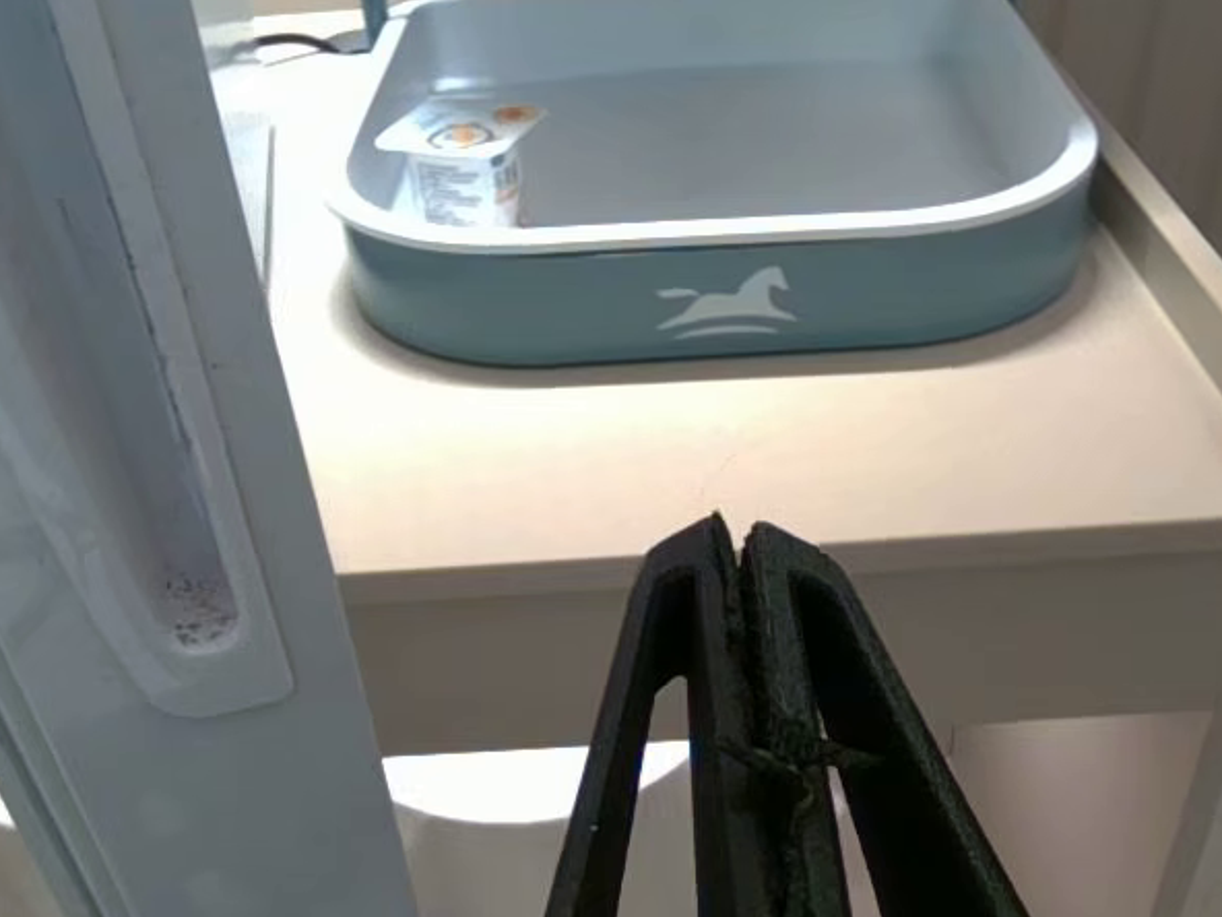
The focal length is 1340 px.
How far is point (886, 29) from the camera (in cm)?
79.0
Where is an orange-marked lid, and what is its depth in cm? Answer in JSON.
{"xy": [465, 160], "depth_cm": 57.9}
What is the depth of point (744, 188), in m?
0.692
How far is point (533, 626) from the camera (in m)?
0.480
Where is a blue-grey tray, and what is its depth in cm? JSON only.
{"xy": [725, 286], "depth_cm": 53.7}
